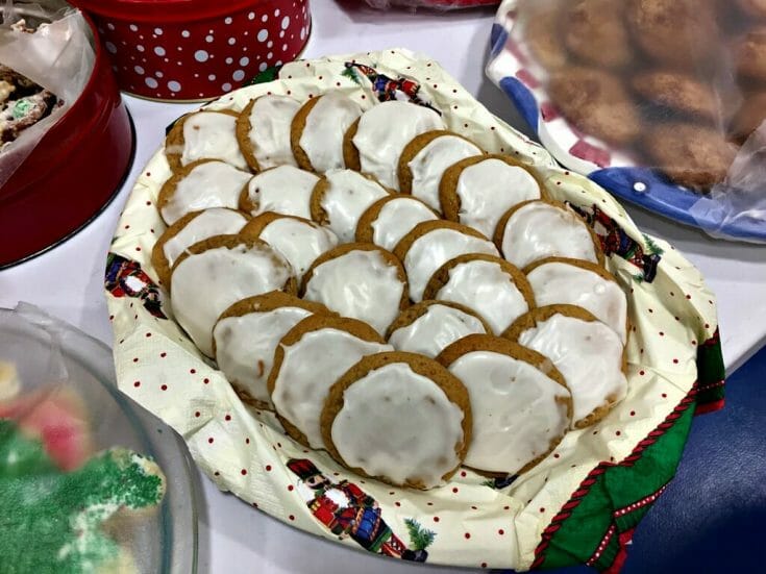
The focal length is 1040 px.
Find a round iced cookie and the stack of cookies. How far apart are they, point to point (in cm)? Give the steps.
Round iced cookie: pixel (398, 420), depth ≈ 49.8 cm
Stack of cookies: pixel (390, 287), depth ≈ 54.2 cm
Offset in the image plane ≈ 6.4 cm
Depth offset = 54.2 - 49.8 = 4.4 cm
Total distance = sqrt(offset in the image plane^2 + depth offset^2) = sqrt(6.4^2 + 4.4^2) = 7.8 cm
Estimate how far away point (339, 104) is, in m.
0.623
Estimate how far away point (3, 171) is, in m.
0.546
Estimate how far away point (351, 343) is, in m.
0.510
